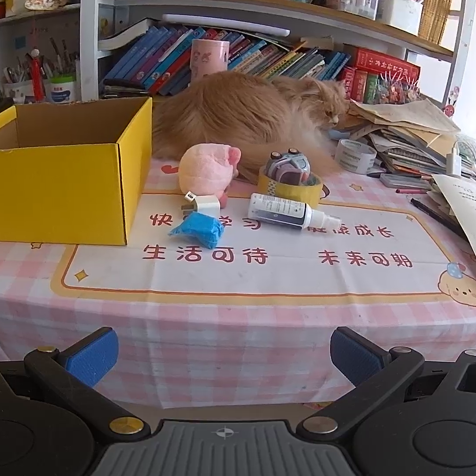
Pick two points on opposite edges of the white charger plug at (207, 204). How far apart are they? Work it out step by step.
Real span ~ 4.1 cm
Endpoints: (187, 200), (220, 207)
Span in pixels = sqrt((220 - 187)**2 + (207 - 200)**2) = 34 px
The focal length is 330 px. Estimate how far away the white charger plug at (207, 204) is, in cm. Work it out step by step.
Depth = focal length * real span / span in pixels = 330 * 4.1 / 34 = 39.8 cm
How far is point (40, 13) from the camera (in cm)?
57.0
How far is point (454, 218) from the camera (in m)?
0.469
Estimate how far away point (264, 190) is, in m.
0.428
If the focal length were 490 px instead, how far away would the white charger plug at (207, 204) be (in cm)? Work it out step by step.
Depth = focal length * real span / span in pixels = 490 * 4.1 / 34 = 59.1 cm
